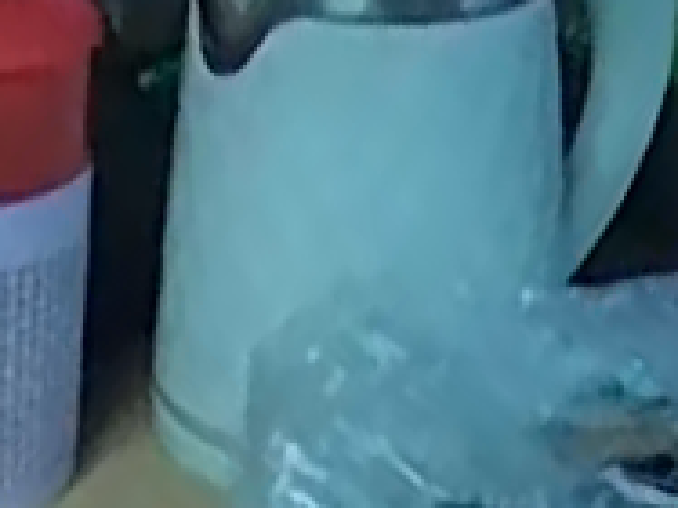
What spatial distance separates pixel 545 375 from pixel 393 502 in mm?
100

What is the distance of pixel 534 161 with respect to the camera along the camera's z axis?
716mm

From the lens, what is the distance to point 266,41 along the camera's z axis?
686 millimetres

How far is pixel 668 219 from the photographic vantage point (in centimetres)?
100.8

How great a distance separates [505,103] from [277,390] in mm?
201

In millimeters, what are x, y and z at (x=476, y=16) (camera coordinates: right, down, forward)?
(46, -79, 687)

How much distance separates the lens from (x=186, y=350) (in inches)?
28.69

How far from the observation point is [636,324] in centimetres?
60.3

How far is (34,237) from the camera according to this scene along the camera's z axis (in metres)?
0.678

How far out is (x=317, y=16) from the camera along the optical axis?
0.673 m

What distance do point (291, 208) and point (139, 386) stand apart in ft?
0.363

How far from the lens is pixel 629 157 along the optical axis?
2.652 ft

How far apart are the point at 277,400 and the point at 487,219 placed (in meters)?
0.182

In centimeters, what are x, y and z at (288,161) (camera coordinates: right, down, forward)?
(-1.6, -3.0, 67.1)

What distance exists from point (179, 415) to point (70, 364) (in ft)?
0.162

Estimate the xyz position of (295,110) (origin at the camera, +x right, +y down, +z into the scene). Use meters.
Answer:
(-0.014, -0.046, 0.665)

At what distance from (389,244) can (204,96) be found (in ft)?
0.290

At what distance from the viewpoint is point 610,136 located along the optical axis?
801 millimetres
